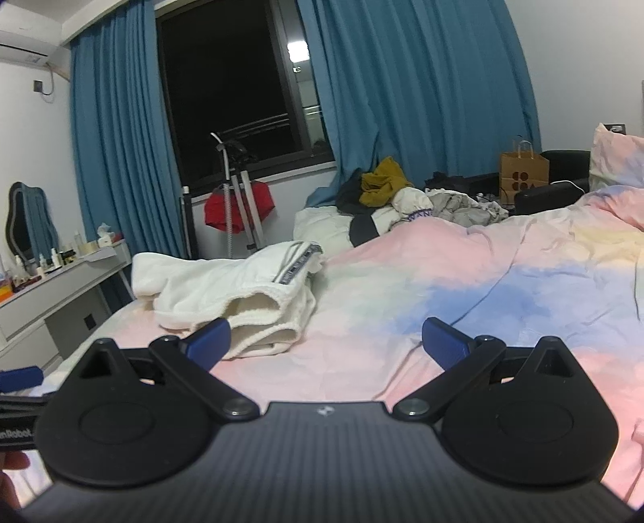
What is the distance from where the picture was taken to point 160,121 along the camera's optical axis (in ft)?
5.186

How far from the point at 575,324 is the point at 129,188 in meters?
2.191

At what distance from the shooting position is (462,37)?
133.1 cm

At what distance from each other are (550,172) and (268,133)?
174.5cm

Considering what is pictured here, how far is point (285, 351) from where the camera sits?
0.391 meters

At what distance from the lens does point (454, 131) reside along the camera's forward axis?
1506 mm

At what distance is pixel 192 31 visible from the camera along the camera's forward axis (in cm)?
157.1

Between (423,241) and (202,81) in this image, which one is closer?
(423,241)

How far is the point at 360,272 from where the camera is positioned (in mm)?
553

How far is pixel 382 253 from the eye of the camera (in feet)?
1.966

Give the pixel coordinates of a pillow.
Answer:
[616, 161]

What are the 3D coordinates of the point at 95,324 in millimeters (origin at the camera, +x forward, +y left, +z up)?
(1618, 1671, -497)

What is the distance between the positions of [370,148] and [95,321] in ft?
7.121

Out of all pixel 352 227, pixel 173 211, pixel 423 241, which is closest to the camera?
pixel 423 241

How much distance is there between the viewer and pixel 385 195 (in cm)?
123.9

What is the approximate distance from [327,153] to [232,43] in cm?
108.4

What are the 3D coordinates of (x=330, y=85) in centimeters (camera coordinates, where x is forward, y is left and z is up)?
(143.1, -0.8, 91.3)

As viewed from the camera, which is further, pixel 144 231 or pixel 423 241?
pixel 144 231
